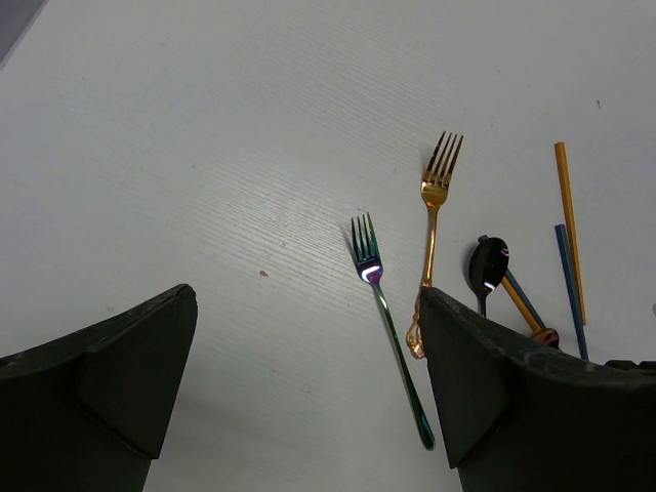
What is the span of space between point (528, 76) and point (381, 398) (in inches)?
14.05

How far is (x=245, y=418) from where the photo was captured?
1.038 feet

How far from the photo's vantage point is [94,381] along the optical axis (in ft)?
0.276

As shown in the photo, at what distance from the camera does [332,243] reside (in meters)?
0.349

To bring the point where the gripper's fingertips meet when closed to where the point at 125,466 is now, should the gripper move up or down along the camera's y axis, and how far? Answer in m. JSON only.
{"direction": "down", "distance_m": 0.036}

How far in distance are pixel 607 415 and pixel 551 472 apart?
2.3cm

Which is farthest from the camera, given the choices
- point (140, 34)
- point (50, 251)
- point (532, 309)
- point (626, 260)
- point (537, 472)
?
point (626, 260)

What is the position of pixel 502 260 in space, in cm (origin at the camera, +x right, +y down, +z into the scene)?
(16.4, 1.0, 36.0)

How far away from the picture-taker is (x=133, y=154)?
322 mm

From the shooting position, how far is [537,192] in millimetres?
402

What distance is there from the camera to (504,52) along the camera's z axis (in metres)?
0.413

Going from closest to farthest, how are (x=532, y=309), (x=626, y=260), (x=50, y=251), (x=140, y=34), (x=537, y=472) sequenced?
(x=537, y=472), (x=50, y=251), (x=140, y=34), (x=532, y=309), (x=626, y=260)

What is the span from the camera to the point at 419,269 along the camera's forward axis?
36.4cm

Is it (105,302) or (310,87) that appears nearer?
(105,302)

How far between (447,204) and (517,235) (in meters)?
0.079

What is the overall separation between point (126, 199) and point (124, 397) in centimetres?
25.5

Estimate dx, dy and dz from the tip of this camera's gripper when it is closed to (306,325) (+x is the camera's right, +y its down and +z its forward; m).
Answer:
(-0.006, 0.046, 0.186)

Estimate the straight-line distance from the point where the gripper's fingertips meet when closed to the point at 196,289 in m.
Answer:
0.195

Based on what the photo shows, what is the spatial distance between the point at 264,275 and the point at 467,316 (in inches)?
9.40

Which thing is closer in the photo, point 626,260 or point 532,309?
point 532,309

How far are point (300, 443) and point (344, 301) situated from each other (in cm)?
12.0

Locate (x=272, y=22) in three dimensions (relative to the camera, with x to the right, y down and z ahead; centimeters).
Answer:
(-4.3, -20.6, 36.1)

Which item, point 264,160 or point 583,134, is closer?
point 264,160

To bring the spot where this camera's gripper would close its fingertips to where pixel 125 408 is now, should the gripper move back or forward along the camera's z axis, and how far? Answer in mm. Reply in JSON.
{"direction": "back", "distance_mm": 53}

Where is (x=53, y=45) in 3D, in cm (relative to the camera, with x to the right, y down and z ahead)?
(-21.3, -16.3, 31.8)

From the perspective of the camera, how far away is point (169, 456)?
11.87 inches

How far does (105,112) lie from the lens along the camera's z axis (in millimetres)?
320
